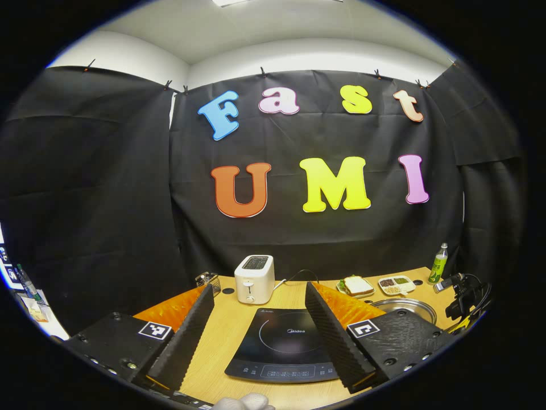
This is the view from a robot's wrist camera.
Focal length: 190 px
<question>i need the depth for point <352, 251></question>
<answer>78.6 cm</answer>
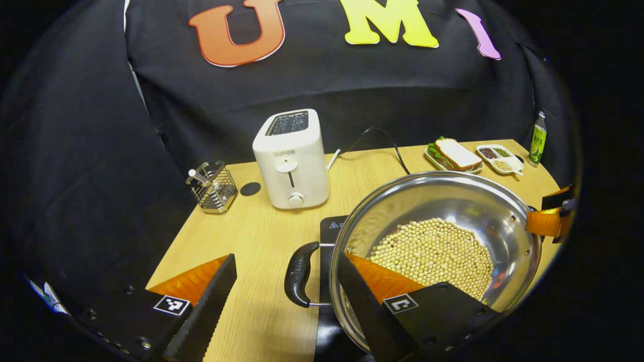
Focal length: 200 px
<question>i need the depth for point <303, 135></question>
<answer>29.7 cm</answer>
